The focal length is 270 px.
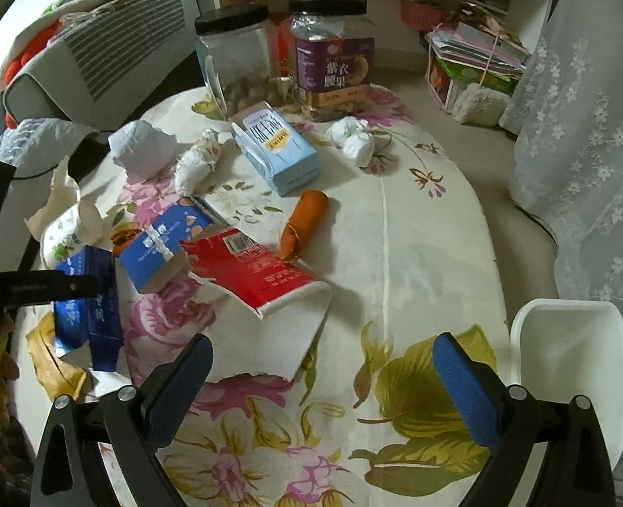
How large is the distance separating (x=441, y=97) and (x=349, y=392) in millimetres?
1042

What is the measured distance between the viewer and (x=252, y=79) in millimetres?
324

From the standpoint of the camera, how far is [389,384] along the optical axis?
6.89 inches

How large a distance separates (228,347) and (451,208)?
9.74 inches

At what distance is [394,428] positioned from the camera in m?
0.158

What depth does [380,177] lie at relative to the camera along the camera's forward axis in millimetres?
274

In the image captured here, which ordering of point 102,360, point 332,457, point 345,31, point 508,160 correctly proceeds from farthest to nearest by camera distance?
point 508,160
point 345,31
point 102,360
point 332,457

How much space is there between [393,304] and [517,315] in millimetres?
124

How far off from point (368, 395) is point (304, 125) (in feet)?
1.027

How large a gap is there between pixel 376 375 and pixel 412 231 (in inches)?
5.24

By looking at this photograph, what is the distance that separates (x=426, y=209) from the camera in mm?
251

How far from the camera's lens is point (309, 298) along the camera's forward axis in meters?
0.212

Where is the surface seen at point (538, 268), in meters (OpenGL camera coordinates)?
(0.534, -0.032, -0.470)

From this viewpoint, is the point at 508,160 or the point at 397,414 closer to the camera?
the point at 397,414

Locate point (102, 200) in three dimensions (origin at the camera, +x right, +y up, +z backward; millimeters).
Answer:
(-298, 77, -295)

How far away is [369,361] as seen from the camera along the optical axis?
0.607ft

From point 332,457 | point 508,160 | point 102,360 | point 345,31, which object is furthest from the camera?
point 508,160

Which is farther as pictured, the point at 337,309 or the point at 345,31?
the point at 345,31

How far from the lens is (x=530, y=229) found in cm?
52.4

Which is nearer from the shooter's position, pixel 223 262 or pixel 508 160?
pixel 223 262

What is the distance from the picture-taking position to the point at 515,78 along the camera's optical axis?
54.5 cm

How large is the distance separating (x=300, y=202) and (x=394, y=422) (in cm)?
19.7

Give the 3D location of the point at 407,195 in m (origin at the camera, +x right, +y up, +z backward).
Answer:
(0.098, 0.060, -0.260)
